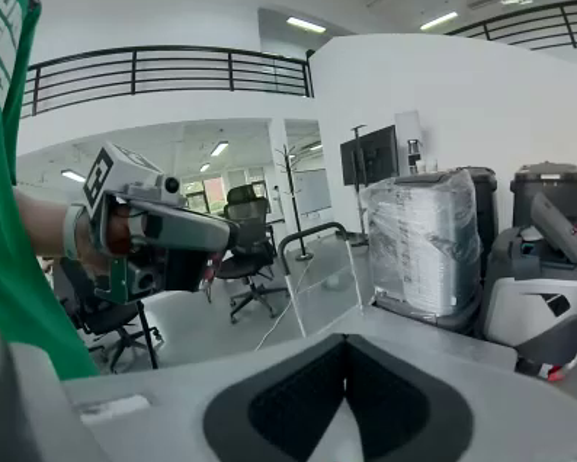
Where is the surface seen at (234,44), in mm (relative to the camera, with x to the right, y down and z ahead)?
(-1126, -3235, 3266)

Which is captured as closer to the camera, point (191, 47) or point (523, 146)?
point (523, 146)

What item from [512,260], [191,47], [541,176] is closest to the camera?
[512,260]

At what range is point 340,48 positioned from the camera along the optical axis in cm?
294.6

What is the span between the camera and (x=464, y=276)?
0.966 metres

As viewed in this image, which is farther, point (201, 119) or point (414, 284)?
point (201, 119)

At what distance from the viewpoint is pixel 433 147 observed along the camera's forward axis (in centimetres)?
209.2

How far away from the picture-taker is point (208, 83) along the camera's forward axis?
313.2cm

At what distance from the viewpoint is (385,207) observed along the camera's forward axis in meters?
1.193

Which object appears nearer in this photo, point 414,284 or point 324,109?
point 414,284

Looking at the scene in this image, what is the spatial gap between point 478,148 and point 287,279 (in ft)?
7.547

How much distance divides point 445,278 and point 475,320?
42.5cm

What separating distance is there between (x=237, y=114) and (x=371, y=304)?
3304mm

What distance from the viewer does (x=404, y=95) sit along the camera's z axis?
7.316 feet

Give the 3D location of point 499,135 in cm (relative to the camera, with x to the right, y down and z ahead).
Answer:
(200.8, -97.7, 140.9)

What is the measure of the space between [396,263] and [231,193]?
1773 millimetres

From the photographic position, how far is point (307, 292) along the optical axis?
3.878ft

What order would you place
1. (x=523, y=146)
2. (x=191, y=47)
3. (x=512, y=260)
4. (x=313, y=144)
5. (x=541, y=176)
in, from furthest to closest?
(x=313, y=144) → (x=191, y=47) → (x=523, y=146) → (x=541, y=176) → (x=512, y=260)

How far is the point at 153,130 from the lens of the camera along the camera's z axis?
2.991 m

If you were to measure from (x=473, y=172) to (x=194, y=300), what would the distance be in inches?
129.24

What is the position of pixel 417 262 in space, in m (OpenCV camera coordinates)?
(0.718, 0.182, 1.080)

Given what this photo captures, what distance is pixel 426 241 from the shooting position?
1.017m

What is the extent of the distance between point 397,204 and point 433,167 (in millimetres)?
343
